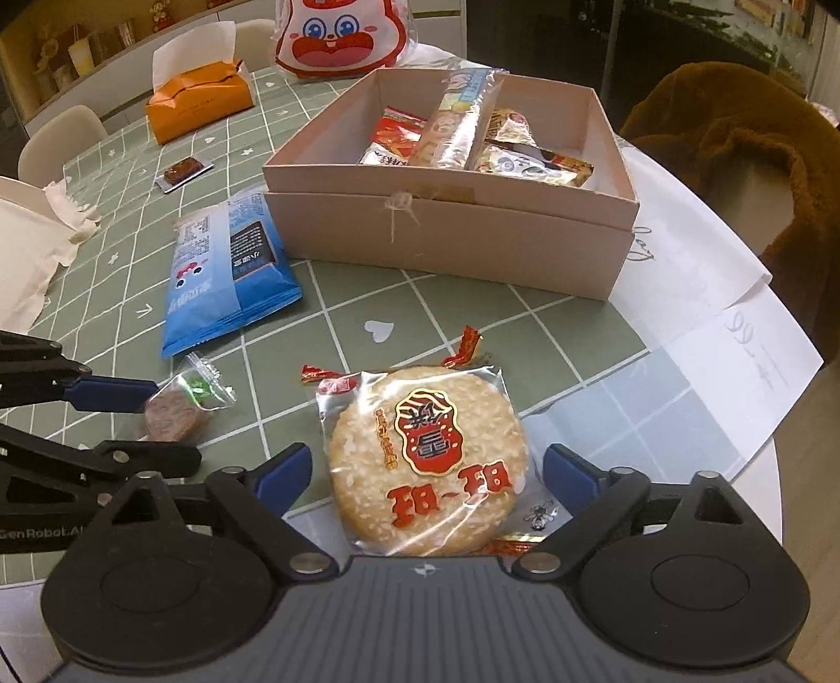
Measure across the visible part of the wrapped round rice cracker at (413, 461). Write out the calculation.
Actual size ≈ 6.9 cm
Endpoints: (328, 461), (527, 461)
Apparent size = 527 − 328 = 199 px
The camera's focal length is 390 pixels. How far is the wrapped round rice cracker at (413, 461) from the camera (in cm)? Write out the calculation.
Depth = focal length × actual size / apparent size = 390 × 6.9 / 199 = 13.5 cm
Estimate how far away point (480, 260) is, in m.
0.208
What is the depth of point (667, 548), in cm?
5.2
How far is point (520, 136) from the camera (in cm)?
25.3
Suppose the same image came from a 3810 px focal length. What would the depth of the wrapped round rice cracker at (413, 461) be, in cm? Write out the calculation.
Depth = focal length × actual size / apparent size = 3810 × 6.9 / 199 = 132.1 cm
